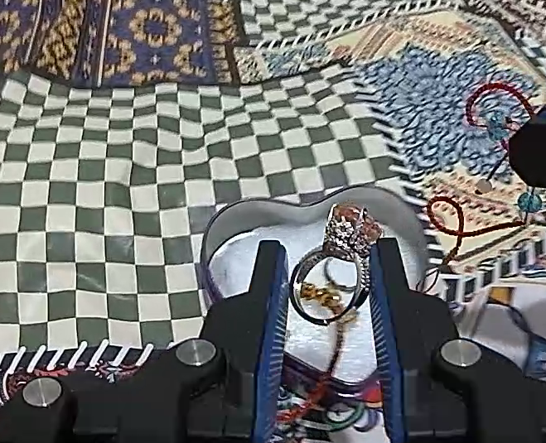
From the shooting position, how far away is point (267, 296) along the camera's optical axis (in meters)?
0.103

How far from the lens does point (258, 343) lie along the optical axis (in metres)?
0.090

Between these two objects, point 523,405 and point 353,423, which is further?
point 353,423

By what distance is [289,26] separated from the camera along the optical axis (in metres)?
0.417

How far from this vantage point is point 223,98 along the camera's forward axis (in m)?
0.338

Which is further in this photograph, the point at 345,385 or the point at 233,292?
the point at 233,292

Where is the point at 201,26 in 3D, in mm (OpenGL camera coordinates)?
(-61, 158, -393)

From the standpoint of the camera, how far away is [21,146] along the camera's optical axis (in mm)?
259

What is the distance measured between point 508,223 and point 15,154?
27.1 cm

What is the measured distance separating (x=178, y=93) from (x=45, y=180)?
0.387 ft

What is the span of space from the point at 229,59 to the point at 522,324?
0.928 feet

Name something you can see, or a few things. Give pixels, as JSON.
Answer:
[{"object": "ring", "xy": [340, 274]}]

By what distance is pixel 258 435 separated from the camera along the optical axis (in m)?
0.077

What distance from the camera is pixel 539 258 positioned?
0.753 feet

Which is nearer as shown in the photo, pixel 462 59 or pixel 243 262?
pixel 243 262

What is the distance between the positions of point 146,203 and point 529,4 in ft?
1.743

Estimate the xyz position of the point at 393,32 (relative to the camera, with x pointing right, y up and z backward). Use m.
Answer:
(0.094, 0.147, -0.371)

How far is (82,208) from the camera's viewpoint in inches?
9.69
